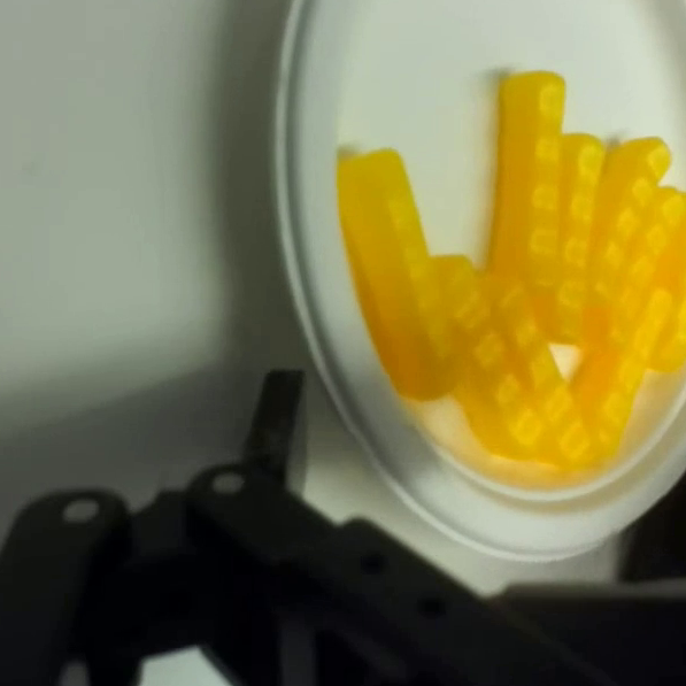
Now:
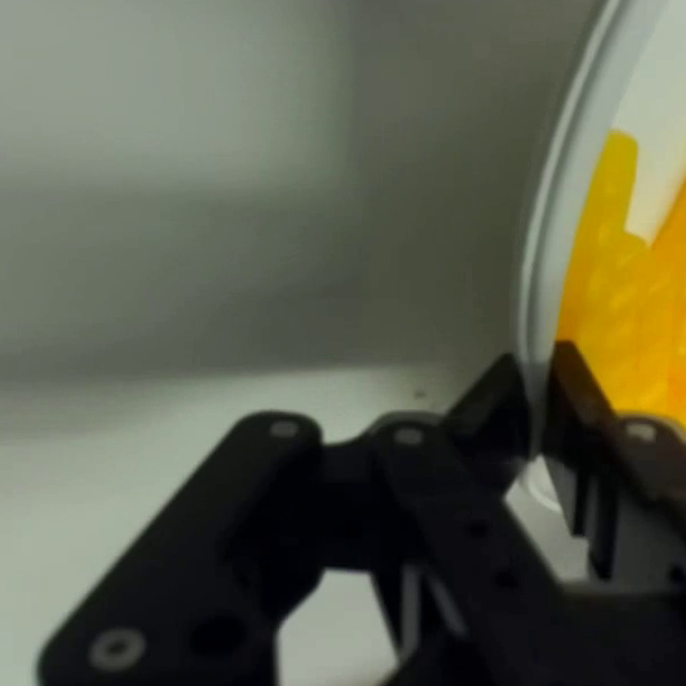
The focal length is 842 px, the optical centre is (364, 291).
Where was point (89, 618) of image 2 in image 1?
on the gripper
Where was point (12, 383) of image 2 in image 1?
hidden
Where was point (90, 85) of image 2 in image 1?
[23, 304]
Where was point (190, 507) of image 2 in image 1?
on the gripper
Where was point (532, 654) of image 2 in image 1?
on the gripper
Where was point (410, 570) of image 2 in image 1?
on the gripper
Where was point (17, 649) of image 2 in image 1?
out of view
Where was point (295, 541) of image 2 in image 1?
on the gripper
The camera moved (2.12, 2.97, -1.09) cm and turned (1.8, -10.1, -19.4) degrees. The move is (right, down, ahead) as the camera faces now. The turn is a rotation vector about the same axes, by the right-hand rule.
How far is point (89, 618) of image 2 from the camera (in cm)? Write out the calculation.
Match in image 1: it moves with the camera, so can't triangulate
Depth by eye ≈ 8.7 cm
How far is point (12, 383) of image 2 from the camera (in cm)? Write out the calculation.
Match in image 1: hidden, so can't triangulate
Depth by eye ≈ 15.8 cm
